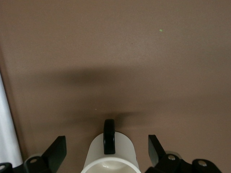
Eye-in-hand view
1. Shift the hand to face the mug at (124, 153): how much over and up or down, in mm?
24 millimetres to the right; 46 millimetres down
2. What's the z-distance of the mug at (124, 153) from the camera, in mm?
210 millimetres
